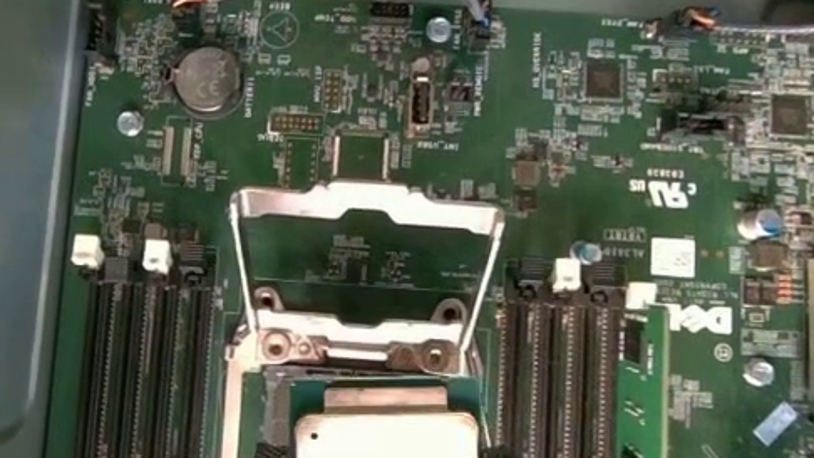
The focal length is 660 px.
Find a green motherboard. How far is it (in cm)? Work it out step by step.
Position in the image: (694, 166)
Opposite edges: (70, 265), (808, 302)
Apparent span = √((808 − 70)² + (302 − 265)²) = 739 px
Real span ≈ 21.8 cm
Depth = focal length × real span ÷ apparent span = 660 × 21.8 ÷ 739 = 19.5 cm
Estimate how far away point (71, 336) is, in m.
0.198
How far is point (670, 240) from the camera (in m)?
0.201
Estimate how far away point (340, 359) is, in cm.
19.4
